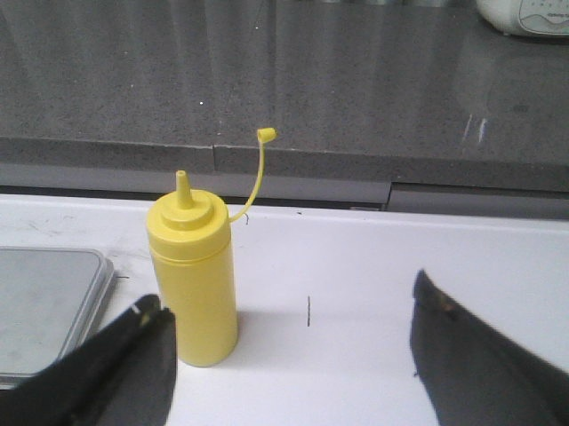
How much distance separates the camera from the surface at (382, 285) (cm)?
48.6 cm.
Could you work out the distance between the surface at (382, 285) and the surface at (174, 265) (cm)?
25.9 cm.
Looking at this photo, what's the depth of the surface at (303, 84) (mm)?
659 mm.
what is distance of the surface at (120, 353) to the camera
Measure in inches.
3.3 in.
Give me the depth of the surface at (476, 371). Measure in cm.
8.1 cm.
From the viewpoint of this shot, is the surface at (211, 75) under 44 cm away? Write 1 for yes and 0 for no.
0
